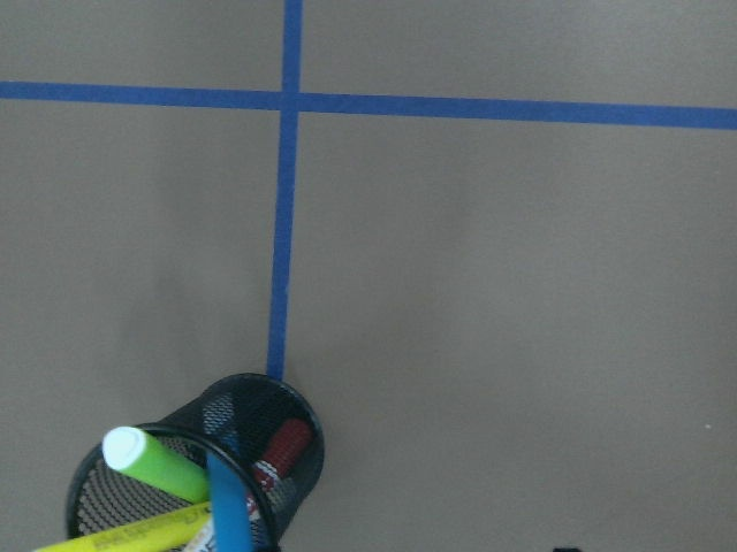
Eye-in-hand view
what is distance of the spot at (700, 381) to the camera
(a) 265 mm
(b) 176 mm
Answer: a
Measure how far the spot at (394, 63) and the spot at (479, 178) are from each other.
(a) 17 mm
(b) 75 mm
(c) 36 mm
Answer: b
Give me the range from the camera to the spot at (214, 79).
(a) 188 mm
(b) 452 mm
(c) 292 mm
Answer: c
Estimate how far the spot at (586, 500) lies from the spot at (210, 308) in the physical scene.
(a) 444 mm
(b) 117 mm
(c) 60 mm
(d) 228 mm
Answer: d
How far away does the spot at (394, 63) sit from the point where this was shot?
(a) 277 mm
(b) 424 mm
Answer: a
how far away is the spot at (214, 79) from the spot at (464, 144)
(a) 308 mm
(b) 141 mm
Answer: b
What's the z-distance of the spot at (210, 308) from the camera?
(a) 301 mm
(b) 153 mm
Answer: a
What's the z-distance of the spot at (586, 500) from the camera?
(a) 277 mm
(b) 153 mm
(c) 502 mm
Answer: a
